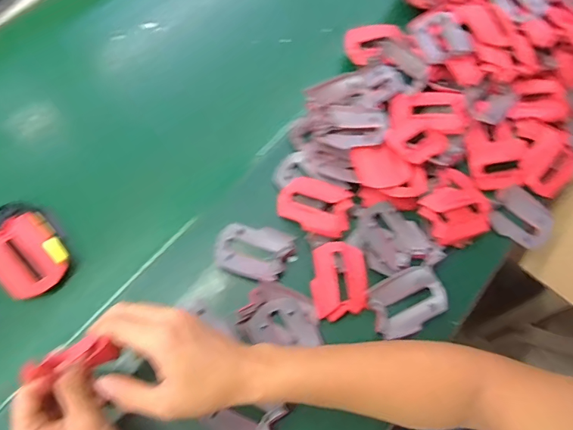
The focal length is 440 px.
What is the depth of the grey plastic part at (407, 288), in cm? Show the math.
Endpoints: (375, 327), (446, 292)
True span: about 8.6 cm
Span in the image = sqrt((446 - 375)^2 + (327 - 292)^2) = 79 px
Depth = focal length * true span / span in the image = 440 * 8.6 / 79 = 47.9 cm
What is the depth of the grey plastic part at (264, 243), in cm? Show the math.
Endpoints: (214, 251), (295, 251)
True span: about 9.1 cm
Span in the image = 295 - 214 = 81 px
Depth = focal length * true span / span in the image = 440 * 9.1 / 81 = 49.4 cm
